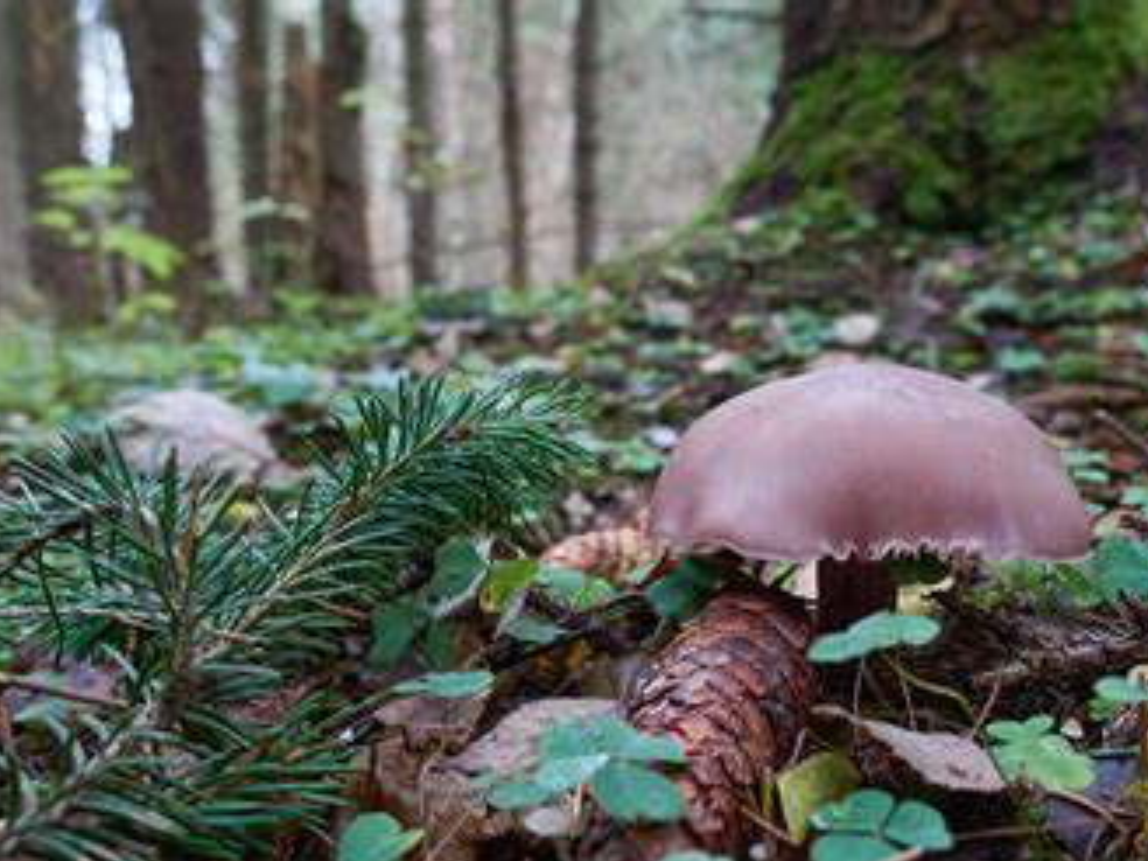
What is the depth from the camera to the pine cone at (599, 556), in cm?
31.3
